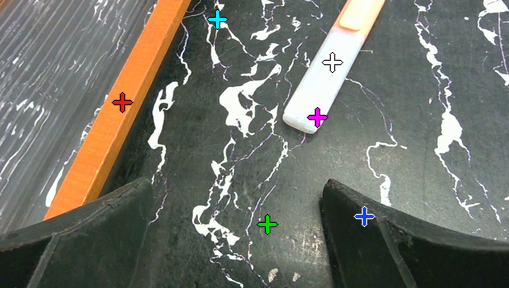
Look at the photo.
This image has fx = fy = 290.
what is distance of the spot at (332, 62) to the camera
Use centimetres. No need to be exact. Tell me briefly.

The camera is 18 cm from the spot at (332, 62).

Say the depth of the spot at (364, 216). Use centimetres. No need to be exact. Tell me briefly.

10 cm.

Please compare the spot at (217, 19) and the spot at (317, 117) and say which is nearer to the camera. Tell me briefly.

That would be the spot at (317, 117).

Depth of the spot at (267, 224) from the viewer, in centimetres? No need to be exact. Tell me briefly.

The depth is 15 cm.

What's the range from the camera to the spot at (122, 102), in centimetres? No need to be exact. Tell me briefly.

Its depth is about 17 cm.

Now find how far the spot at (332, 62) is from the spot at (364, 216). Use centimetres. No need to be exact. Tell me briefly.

I get 11 cm.

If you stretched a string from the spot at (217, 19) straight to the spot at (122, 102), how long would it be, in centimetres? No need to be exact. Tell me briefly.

About 11 cm, straight-line.

